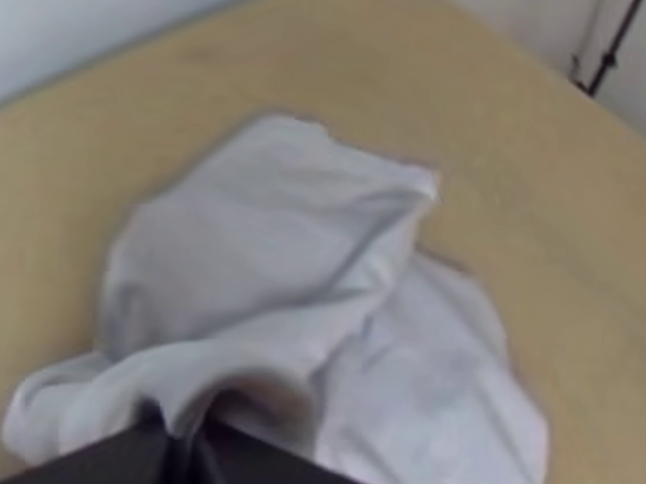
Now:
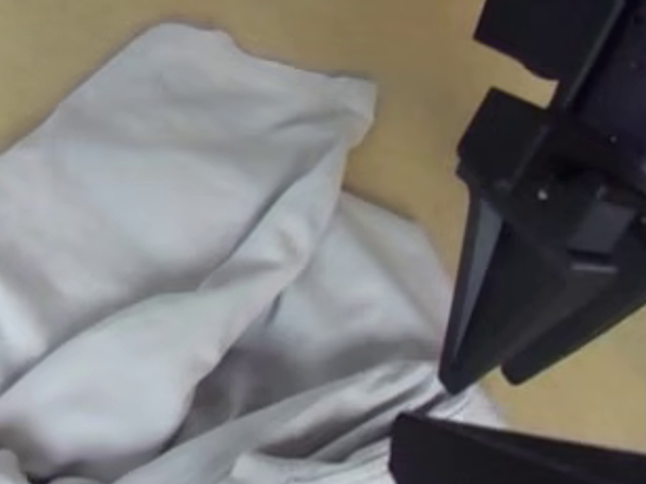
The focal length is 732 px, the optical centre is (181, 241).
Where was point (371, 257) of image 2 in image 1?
[439, 295]
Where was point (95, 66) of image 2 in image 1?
[217, 143]
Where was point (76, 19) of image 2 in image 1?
[200, 106]
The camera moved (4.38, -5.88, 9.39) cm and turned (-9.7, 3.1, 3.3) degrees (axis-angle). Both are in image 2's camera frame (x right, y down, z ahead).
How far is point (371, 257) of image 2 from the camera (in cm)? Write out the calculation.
Same point in image 1: (439, 295)
Lens distortion: too large to triangulate
Depth by eye ≈ 35.2 cm
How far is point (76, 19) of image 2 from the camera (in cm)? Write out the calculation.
Same point in image 1: (200, 106)
Lens distortion: too large to triangulate
Depth by eye ≈ 45.6 cm
